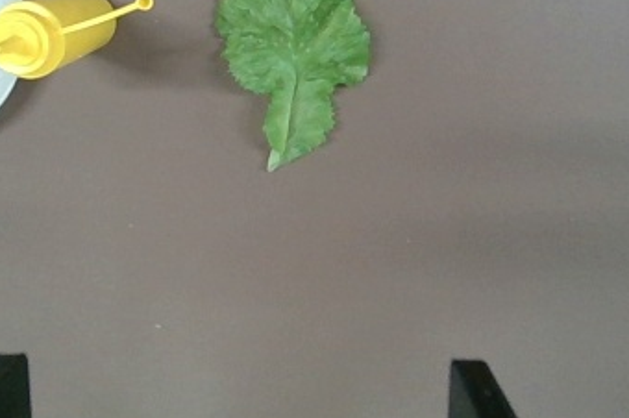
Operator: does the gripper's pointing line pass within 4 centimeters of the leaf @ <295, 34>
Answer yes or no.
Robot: no
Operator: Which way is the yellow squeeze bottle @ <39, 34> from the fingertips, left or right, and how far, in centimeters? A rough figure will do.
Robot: 14 centimeters to the left.
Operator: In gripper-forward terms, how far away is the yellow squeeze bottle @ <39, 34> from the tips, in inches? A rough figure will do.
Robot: I'd say 11 inches.
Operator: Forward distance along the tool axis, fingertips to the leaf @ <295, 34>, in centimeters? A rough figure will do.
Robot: Estimated 41 centimeters.
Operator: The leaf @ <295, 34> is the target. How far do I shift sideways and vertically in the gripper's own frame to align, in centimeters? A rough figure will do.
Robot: It's 2 centimeters to the right and 8 centimeters up in the gripper's frame.
